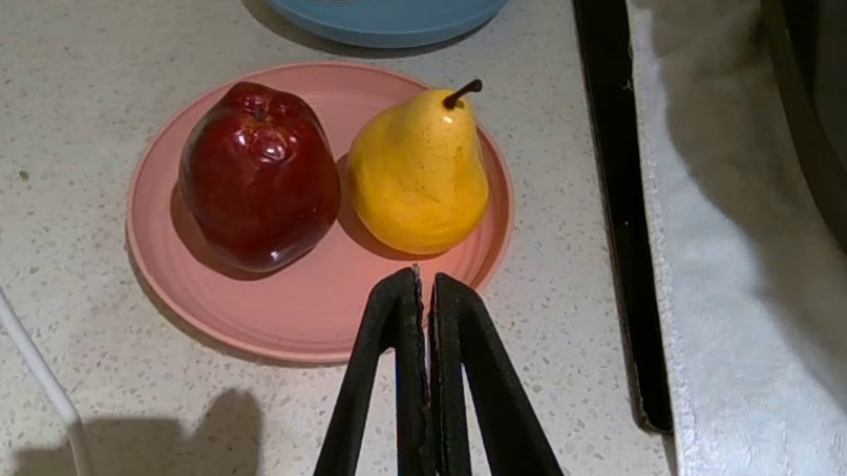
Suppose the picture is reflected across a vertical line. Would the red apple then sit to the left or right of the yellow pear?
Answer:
right
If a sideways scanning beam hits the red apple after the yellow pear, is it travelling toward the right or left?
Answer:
left
